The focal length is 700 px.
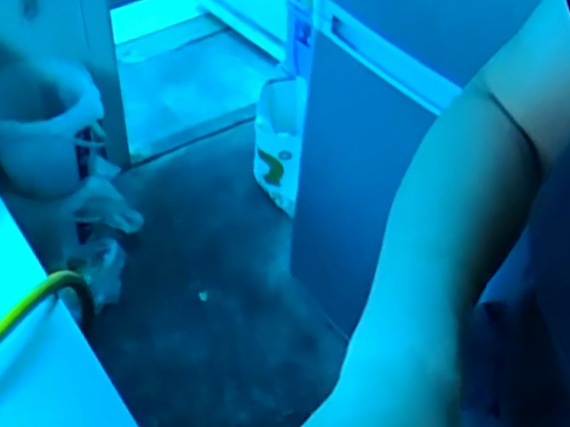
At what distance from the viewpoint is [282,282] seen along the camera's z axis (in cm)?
162.7

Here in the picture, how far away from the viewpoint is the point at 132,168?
1.845 meters

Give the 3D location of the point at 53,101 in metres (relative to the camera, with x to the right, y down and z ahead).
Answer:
(-0.508, -0.248, 1.506)

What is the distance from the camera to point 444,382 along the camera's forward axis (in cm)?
26.5

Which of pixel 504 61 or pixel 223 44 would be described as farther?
pixel 223 44

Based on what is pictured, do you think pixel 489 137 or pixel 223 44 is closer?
pixel 489 137

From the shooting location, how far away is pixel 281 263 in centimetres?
165.9

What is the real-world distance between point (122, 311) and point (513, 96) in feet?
4.082

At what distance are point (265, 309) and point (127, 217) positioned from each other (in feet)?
1.349

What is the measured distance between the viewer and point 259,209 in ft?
5.866

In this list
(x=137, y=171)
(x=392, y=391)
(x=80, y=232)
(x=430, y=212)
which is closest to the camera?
(x=392, y=391)

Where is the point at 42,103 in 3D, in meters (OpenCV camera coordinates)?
(-0.527, -0.240, 1.491)

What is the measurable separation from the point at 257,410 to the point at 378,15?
2.596ft

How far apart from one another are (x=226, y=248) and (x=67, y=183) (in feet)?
1.336

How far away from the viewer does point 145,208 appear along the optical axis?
1.738 m

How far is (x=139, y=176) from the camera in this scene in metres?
1.836

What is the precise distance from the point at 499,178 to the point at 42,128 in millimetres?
1182

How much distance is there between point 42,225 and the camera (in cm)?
148.9

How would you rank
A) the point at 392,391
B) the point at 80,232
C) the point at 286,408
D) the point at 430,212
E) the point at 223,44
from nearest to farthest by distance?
1. the point at 392,391
2. the point at 430,212
3. the point at 286,408
4. the point at 80,232
5. the point at 223,44

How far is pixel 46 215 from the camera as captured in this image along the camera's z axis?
4.921 feet

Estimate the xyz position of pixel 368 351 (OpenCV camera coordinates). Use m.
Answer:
(0.034, 0.057, 0.292)

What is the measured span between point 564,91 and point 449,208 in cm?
7.6

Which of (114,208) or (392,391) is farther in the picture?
(114,208)
